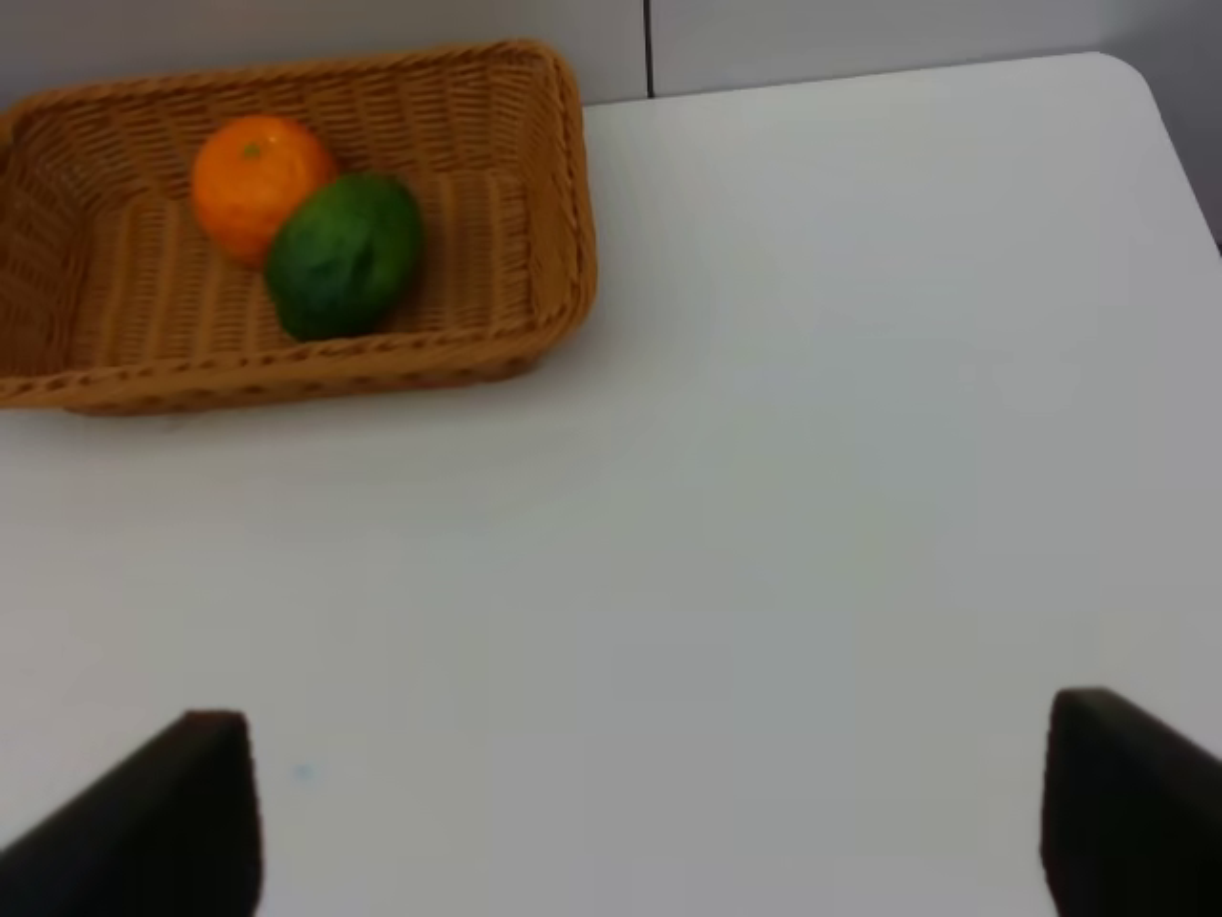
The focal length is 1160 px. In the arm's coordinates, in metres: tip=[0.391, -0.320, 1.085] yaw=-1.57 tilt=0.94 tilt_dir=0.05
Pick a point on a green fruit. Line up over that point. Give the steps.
Green fruit: pixel (340, 262)
Spot straight below the gripper: below the image
Offset right in the image ≈ -0.134 m
Offset up in the image ≈ 0.315 m
Image right, in the arm's axes = (cos(yaw), sin(yaw)) = (cos(-1.57), sin(-1.57)) = (0.001, -1.000)
Image up, in the arm's axes = (-sin(yaw), cos(yaw)) = (1.000, 0.001)
Move = offset right × image right + offset up × image up = -0.134 × (0.001, -1.000) + 0.315 × (1.000, 0.001) = (0.315, 0.134) m
New position = tip + move = (0.391, -0.320) + (0.315, 0.134) = (0.706, -0.186) m
Length of the move = √(0.315² + 0.134²) = 0.342 m
Lined up to begin with (within 0.02 m)? 0.342 ≥ 0.02, so no
